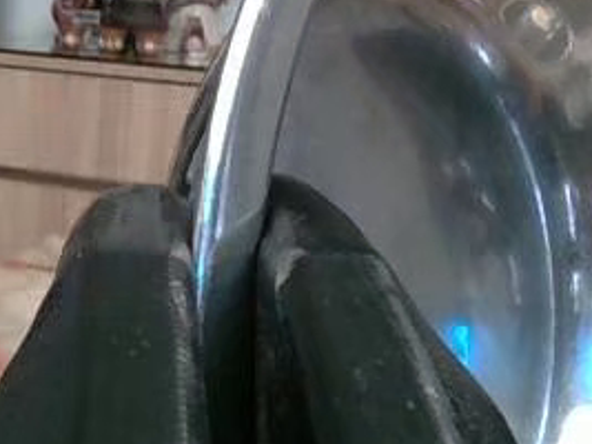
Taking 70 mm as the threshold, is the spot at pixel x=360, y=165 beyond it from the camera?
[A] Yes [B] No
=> [A]
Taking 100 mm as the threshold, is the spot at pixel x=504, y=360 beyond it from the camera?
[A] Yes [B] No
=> [A]
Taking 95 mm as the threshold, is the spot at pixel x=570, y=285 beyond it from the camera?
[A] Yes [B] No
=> [A]
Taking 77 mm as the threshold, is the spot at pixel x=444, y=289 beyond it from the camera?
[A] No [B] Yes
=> [B]
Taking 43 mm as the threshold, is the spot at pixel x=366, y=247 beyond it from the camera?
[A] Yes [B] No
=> [A]
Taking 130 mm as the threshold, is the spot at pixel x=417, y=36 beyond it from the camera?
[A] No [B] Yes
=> [B]
